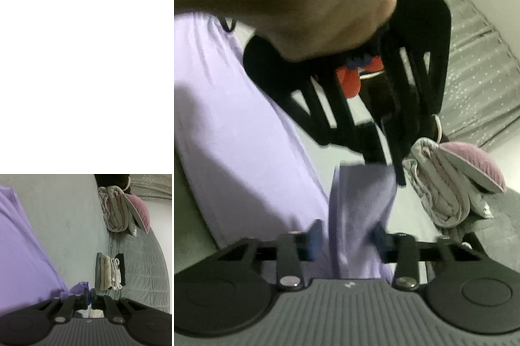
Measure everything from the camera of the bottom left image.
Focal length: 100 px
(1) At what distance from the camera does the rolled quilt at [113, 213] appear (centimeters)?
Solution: 87.7cm
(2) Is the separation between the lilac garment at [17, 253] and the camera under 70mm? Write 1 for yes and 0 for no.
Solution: 0
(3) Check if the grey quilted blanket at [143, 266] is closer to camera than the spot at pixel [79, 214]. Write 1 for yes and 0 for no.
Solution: 0
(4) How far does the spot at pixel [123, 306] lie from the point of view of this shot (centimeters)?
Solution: 7.5cm
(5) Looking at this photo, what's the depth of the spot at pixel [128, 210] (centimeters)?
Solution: 79.0cm
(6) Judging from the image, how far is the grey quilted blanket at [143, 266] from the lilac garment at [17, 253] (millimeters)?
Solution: 974mm
